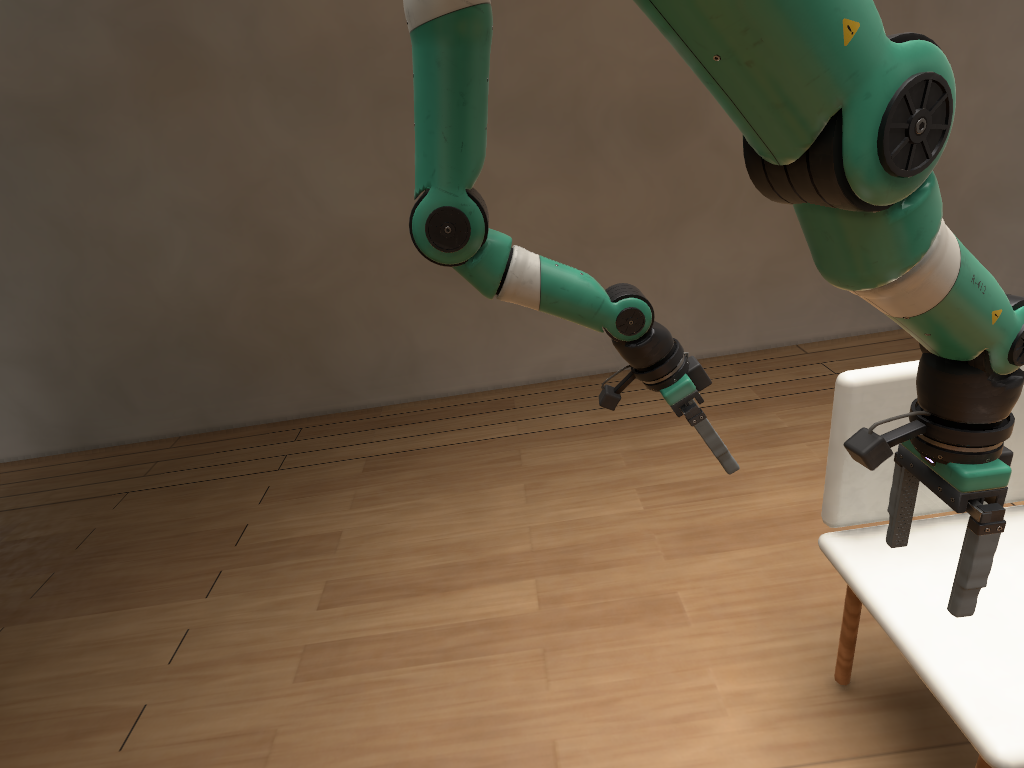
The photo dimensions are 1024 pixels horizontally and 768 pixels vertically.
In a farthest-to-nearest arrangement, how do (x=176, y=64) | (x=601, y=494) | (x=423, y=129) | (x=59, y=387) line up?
(x=59, y=387)
(x=176, y=64)
(x=601, y=494)
(x=423, y=129)

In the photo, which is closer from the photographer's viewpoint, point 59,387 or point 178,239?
point 178,239

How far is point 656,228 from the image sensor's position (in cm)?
302.0

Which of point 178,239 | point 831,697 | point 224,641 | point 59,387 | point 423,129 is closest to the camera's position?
point 423,129

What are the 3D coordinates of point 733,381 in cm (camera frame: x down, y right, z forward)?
(-1.3, 115.9, 304.7)

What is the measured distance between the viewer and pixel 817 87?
280 millimetres

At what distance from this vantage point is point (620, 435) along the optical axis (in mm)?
2726

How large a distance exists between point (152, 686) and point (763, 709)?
1.778 metres

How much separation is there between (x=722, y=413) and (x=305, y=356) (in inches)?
87.02

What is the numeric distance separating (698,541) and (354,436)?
1.843m

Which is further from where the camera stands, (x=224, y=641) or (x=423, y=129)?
(x=224, y=641)

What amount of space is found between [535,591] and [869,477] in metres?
1.073

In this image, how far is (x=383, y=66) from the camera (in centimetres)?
264.9

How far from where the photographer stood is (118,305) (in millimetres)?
3051

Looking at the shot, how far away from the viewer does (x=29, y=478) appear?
317.8cm

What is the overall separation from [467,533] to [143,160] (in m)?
2.332

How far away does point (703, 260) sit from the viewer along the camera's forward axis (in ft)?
10.183

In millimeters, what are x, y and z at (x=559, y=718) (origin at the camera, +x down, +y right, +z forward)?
(873, 124, 1521)

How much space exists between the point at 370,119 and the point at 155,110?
3.202 ft

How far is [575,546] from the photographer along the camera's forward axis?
6.873 feet

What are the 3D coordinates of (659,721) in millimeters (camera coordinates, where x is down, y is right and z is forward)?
(855, 374, 1477)

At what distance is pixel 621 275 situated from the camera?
311.6cm

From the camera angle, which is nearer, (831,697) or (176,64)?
(831,697)
